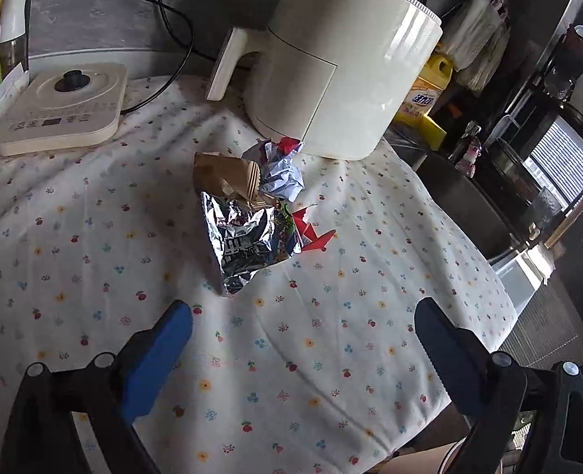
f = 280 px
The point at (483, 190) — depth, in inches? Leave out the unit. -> 23.7
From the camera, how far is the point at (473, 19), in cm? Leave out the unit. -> 41.1
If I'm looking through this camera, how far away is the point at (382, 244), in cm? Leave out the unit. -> 31.3
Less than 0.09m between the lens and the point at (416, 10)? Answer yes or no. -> no
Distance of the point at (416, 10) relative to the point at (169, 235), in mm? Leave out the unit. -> 346
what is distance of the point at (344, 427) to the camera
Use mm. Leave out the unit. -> 167
